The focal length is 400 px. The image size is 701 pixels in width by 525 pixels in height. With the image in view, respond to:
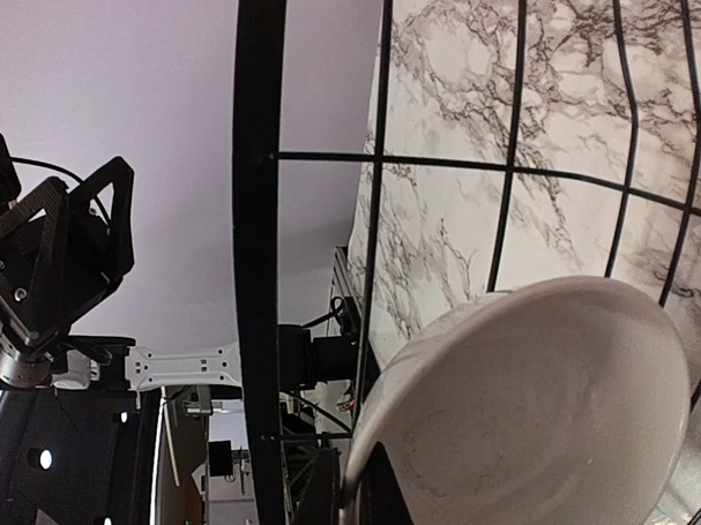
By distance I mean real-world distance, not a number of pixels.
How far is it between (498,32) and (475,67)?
35 millimetres

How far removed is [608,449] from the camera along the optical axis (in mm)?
111

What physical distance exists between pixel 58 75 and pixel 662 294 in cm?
68.1

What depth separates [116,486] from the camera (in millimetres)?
3702

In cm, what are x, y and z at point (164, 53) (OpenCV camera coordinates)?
(-25.4, -28.8, 45.5)

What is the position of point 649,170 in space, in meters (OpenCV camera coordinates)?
(0.121, -0.037, 0.127)

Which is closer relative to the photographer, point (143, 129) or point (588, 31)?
point (588, 31)

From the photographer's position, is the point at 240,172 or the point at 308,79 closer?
the point at 240,172

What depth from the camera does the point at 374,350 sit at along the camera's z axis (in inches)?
19.68

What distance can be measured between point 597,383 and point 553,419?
0.021m

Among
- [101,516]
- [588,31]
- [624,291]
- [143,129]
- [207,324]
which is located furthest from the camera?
[101,516]

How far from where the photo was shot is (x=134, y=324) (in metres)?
0.687

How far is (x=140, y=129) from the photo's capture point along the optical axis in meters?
0.503

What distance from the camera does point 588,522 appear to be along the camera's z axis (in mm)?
105

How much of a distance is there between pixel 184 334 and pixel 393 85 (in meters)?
0.592

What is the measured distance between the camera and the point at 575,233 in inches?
6.83

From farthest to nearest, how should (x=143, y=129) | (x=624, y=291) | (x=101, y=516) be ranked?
(x=101, y=516) → (x=143, y=129) → (x=624, y=291)

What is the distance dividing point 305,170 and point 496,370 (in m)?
0.532

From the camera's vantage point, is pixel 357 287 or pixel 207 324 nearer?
pixel 357 287

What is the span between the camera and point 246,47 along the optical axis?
10.4 centimetres

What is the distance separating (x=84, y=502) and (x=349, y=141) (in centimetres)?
442.3

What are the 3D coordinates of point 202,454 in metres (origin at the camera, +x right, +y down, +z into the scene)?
(-0.438, 0.574, 1.040)

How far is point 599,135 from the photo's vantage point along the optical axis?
152 mm
